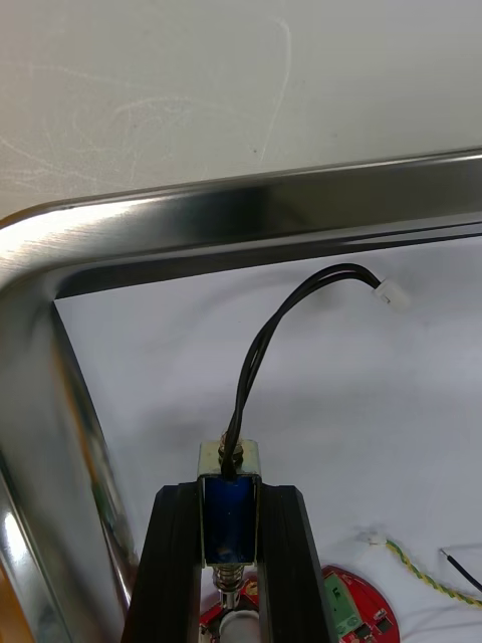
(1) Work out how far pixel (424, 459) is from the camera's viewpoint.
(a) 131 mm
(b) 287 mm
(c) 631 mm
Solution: a
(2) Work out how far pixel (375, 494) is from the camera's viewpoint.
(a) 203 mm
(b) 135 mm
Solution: b
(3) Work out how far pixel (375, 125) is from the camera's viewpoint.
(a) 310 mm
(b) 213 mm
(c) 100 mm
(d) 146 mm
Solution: c
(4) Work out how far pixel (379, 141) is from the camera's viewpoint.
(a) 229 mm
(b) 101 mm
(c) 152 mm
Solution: b
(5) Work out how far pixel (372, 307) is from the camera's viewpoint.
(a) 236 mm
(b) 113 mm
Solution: b
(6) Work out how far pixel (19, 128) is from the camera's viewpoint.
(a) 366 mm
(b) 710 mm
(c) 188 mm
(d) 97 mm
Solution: d
